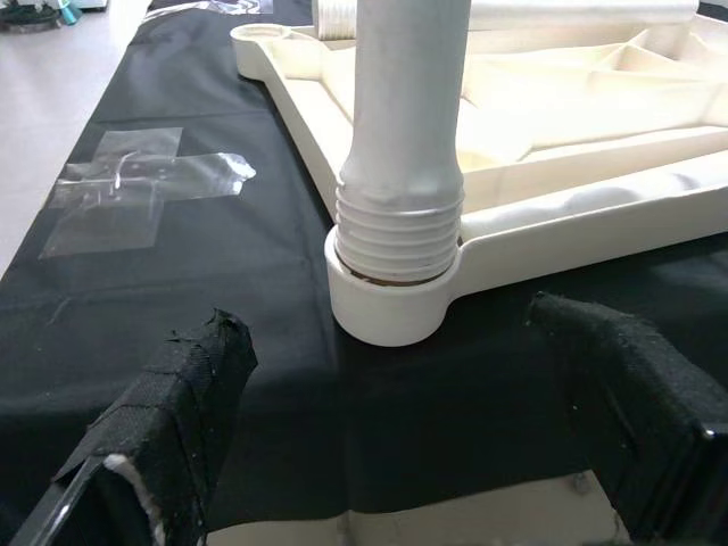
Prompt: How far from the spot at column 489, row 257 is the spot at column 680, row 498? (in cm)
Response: My estimate is 13.1 cm.

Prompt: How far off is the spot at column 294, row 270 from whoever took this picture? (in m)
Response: The spot at column 294, row 270 sits about 0.233 m away.

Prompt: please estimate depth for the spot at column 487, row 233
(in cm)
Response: The depth is 18.4 cm.

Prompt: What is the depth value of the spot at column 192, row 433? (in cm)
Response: Close to 7.2 cm.

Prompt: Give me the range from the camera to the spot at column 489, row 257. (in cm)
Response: Approximately 18.8 cm.

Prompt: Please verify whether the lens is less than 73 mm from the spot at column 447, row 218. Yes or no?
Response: No

